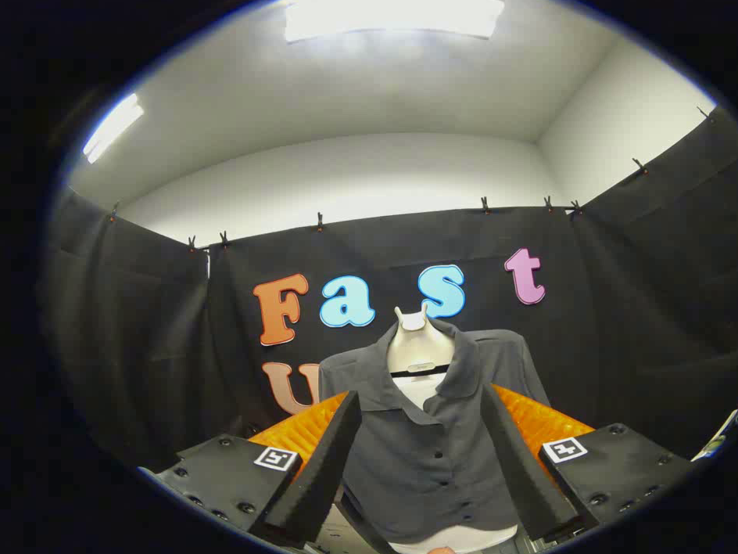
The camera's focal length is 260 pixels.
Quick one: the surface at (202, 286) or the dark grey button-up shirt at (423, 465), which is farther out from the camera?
surface at (202, 286)
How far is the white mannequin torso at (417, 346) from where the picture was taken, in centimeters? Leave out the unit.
43.8
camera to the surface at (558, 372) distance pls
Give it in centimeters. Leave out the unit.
85.1
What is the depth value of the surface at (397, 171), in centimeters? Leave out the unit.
174.4
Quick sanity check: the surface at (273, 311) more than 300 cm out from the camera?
No.
